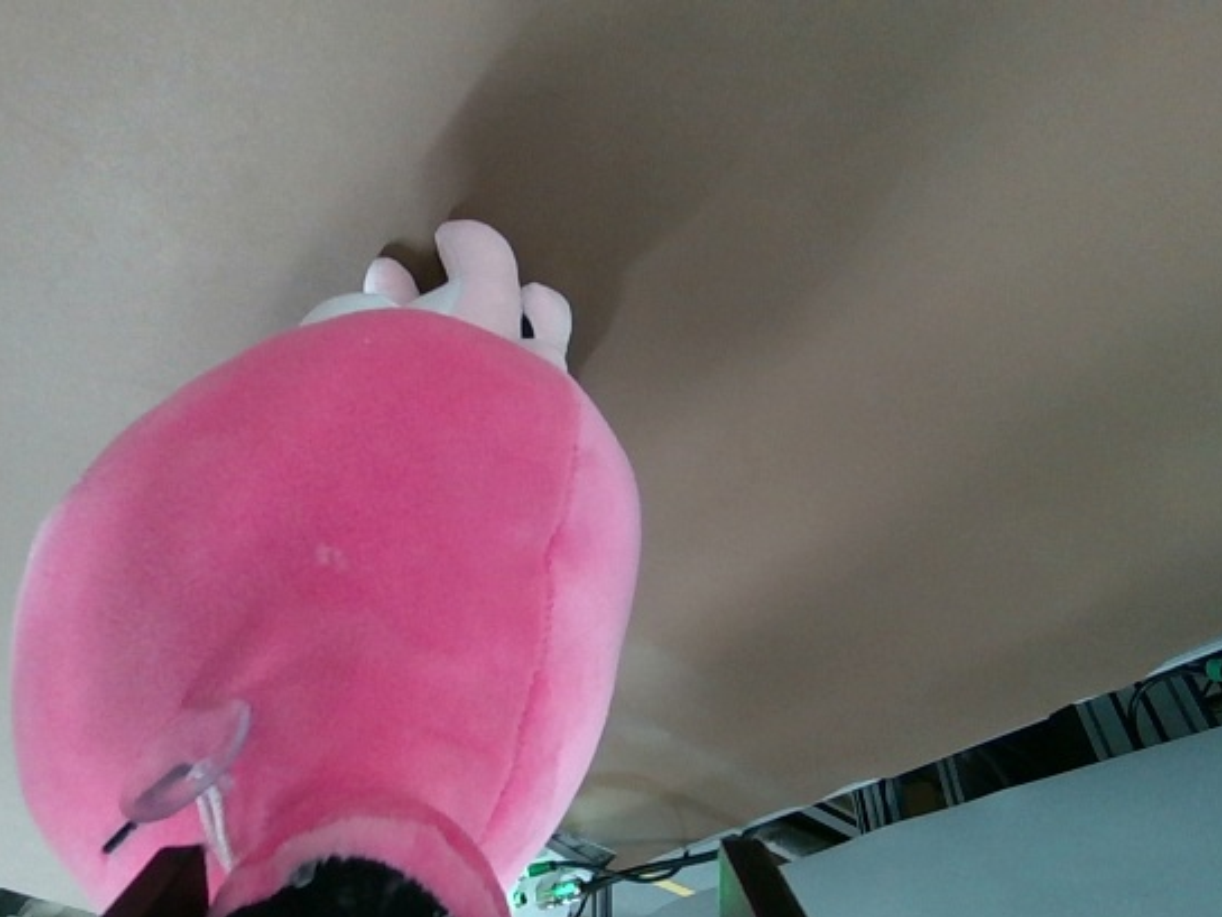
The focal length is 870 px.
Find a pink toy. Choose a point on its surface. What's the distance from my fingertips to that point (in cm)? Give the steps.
Where the fingertips would meet: at (466, 857), depth ≈ 16.4 cm
Pink toy: at (339, 608), depth ≈ 17.3 cm
Ahead = object depth − fingertip depth = 17.3 − 16.4 = 0.9 cm
Right of the fingertips ≈ -2.6 cm
Down from the fingertips ≈ -4.6 cm
Straight-line distance = √(ahead² + right² + down²) = √(0.9² + (-2.6)² + (-4.6)²) = 5.4 cm
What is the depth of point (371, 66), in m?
0.398
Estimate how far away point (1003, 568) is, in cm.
62.9
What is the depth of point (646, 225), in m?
0.449
